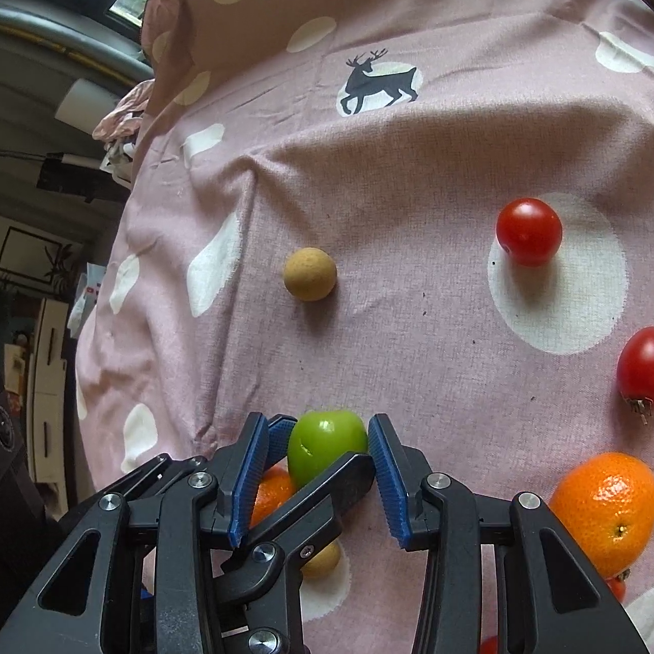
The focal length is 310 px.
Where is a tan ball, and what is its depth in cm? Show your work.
Position in the image: (310, 274)
Opposite edges: (282, 274), (337, 274)
Span in the image = 337 - 282 = 55 px
True span ~ 2.7 cm
Depth = focal length * true span / span in the image = 310 * 2.7 / 55 = 15.2 cm
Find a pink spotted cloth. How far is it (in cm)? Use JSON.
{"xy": [422, 160], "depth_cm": 12.5}
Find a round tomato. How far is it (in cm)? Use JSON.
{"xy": [529, 231], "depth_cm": 9.4}
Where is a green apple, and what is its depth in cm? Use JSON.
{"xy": [326, 448], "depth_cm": 11.6}
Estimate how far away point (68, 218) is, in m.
1.422
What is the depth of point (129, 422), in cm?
25.4
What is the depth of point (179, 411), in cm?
17.3
